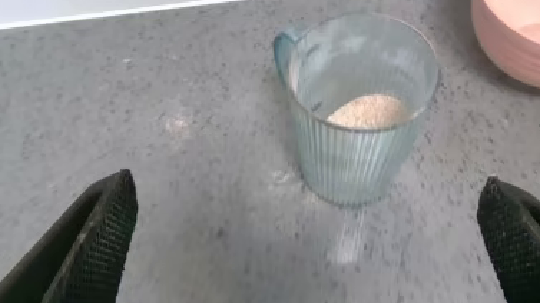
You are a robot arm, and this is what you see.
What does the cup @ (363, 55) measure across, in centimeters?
roughly 8.1 centimeters

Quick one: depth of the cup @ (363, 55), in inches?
11.3 inches, roughly.

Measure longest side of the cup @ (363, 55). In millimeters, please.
114 millimeters end to end.

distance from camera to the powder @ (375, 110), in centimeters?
Roughly 30.5 centimeters from the viewpoint.

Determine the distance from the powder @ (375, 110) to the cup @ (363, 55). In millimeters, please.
My estimate is 38 millimeters.

